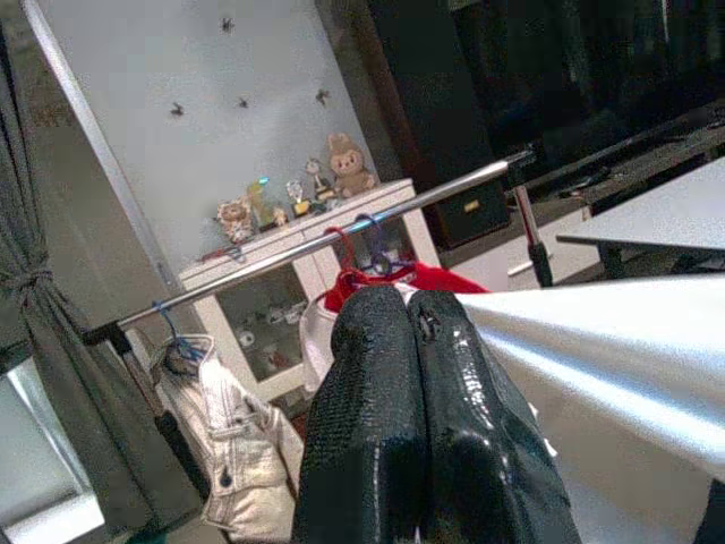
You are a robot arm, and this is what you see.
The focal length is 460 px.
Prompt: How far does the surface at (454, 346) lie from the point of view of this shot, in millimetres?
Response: 71 mm.

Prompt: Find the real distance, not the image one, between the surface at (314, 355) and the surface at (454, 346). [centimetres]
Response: approx 77 cm

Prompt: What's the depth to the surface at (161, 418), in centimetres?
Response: Estimated at 75 cm.

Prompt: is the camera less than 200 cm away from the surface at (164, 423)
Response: Yep

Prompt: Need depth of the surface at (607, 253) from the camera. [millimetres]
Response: Around 852 mm.

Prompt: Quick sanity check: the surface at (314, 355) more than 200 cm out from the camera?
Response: Nope

